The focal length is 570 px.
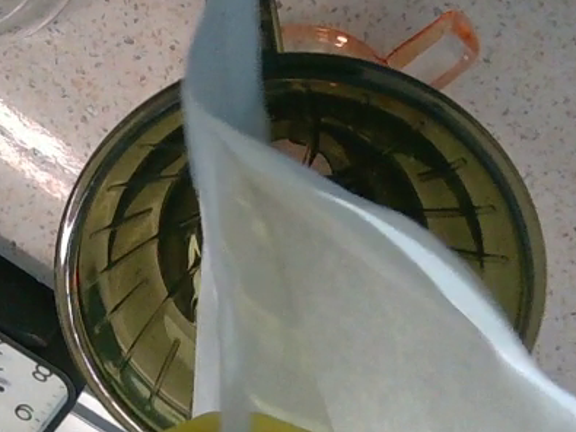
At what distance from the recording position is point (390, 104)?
115 mm

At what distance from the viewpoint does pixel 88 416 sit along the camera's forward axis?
1.078 ft

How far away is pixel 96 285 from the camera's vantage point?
5.13 inches

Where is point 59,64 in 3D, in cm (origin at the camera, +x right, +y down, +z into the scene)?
(-10.9, -7.2, 26.4)

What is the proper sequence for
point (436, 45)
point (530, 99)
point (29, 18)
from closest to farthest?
point (436, 45)
point (29, 18)
point (530, 99)

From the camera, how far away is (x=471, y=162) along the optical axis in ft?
0.389

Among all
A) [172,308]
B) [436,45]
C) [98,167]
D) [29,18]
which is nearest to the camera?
[98,167]

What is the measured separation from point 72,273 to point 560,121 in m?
0.243

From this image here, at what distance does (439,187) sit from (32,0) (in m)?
0.215

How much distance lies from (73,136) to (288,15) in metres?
0.118

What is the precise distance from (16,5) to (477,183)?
23.0 centimetres

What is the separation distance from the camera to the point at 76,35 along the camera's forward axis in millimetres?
260

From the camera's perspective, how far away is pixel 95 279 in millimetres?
129

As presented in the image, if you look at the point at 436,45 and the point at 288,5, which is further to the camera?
the point at 288,5

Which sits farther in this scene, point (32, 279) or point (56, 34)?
point (32, 279)

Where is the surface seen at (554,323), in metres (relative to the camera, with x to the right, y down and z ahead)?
(0.140, 0.057, 0.316)

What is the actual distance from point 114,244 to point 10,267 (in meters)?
0.194

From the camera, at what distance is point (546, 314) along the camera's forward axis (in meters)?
0.314

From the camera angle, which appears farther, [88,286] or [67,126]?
[67,126]

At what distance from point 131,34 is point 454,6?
0.479 feet

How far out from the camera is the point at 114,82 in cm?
26.7

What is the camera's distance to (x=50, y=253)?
0.294 m

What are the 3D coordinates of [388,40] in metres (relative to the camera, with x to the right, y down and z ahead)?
(0.045, -0.080, 0.266)
